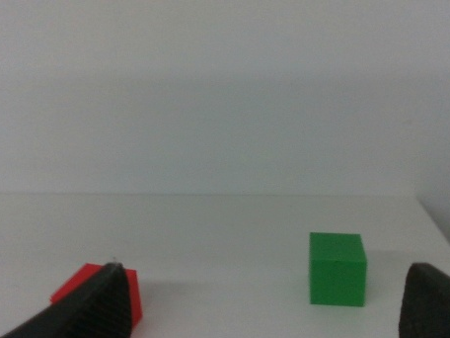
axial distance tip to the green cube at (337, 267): 25.2cm
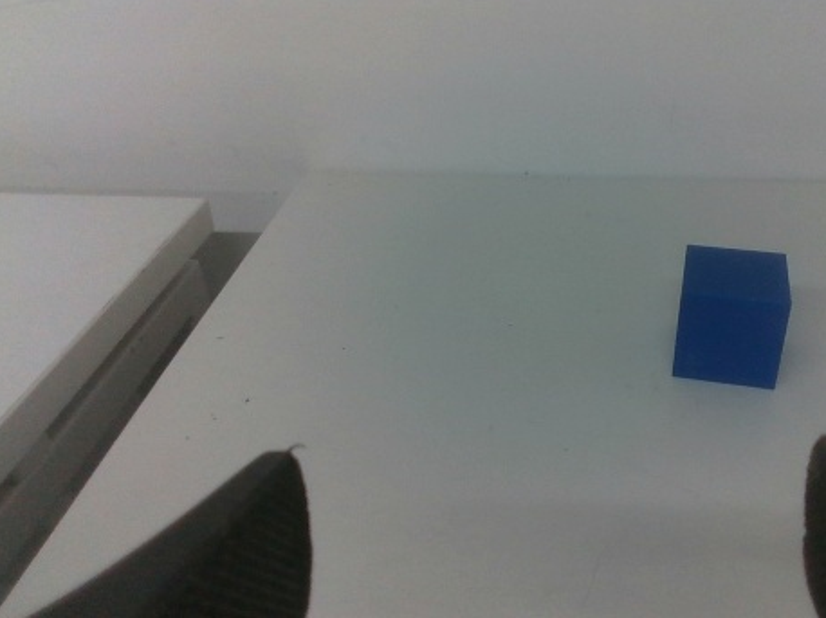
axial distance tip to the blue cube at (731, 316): 25.4cm
